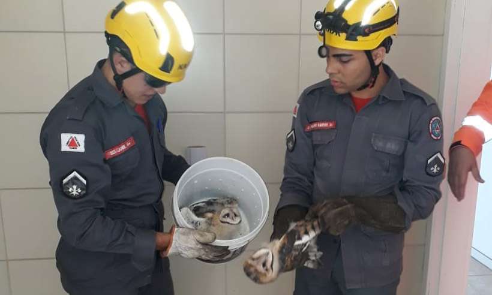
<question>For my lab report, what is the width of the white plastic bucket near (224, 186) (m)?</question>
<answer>0.30 m</answer>
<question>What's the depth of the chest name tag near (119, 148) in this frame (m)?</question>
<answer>1.88 m</answer>
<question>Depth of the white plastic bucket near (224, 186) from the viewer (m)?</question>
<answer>2.15 m</answer>
